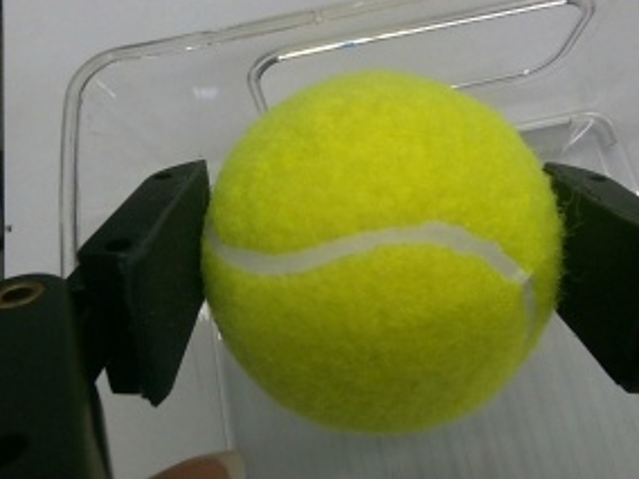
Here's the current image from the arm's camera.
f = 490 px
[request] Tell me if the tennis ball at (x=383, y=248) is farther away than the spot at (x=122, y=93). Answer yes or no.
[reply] no
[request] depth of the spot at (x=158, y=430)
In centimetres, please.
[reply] Looks like 14.4 centimetres.
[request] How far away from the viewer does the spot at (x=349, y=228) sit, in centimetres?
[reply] The spot at (x=349, y=228) sits about 7.9 centimetres away.
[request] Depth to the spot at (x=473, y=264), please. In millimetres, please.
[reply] I'd say 78 millimetres.
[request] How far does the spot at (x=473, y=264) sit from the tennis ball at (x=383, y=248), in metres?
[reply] Just about 0.015 metres.
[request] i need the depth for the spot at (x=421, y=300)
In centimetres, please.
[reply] It's 7.7 centimetres away.
